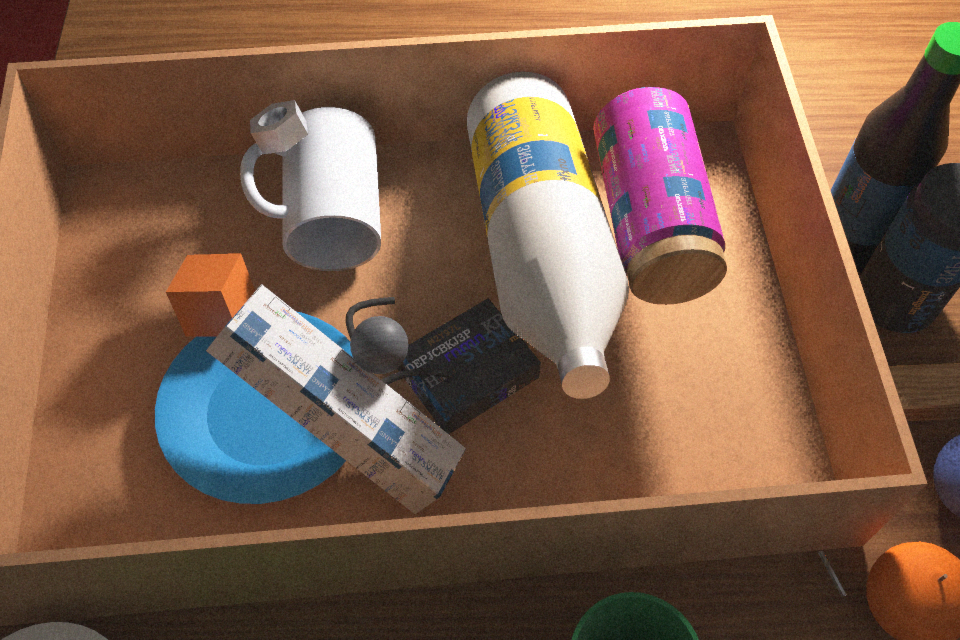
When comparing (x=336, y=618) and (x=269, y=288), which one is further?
(x=269, y=288)

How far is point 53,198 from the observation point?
85.6cm

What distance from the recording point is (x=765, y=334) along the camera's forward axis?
32.23 inches

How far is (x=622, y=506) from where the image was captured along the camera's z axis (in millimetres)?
623

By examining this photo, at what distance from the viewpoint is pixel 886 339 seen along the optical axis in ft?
2.69

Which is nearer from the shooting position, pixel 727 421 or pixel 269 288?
pixel 727 421

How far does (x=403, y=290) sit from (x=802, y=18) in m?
0.48

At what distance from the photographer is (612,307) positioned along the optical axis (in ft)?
2.21

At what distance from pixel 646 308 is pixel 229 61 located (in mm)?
381

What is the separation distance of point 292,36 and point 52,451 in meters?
0.45

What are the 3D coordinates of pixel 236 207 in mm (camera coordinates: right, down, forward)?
(-205, -95, 877)

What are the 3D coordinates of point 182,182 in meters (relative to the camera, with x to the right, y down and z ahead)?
(-0.255, -0.118, 0.889)

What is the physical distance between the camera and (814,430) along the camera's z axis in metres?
0.78

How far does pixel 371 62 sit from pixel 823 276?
1.260 feet

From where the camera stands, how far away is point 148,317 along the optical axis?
0.82 metres

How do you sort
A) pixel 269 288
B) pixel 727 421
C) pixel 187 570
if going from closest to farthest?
pixel 187 570 → pixel 727 421 → pixel 269 288

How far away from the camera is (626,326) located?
0.82 meters
